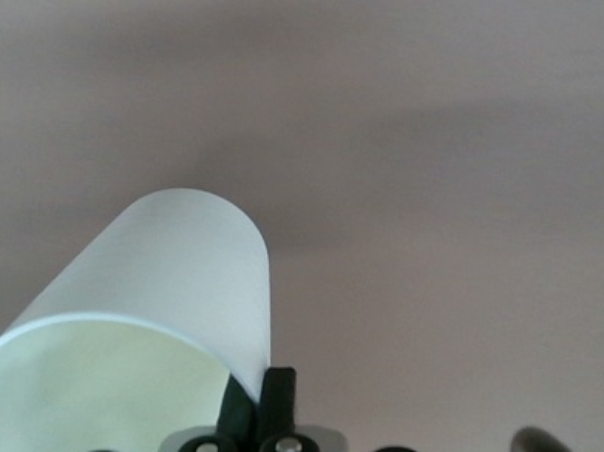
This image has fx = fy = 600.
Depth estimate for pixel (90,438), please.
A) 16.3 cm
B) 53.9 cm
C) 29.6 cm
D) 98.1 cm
A
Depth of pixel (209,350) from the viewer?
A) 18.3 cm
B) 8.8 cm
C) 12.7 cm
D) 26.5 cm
C
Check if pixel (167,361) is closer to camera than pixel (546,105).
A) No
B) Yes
B
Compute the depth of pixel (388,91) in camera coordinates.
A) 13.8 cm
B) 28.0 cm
B
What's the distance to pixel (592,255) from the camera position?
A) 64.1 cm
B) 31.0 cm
B
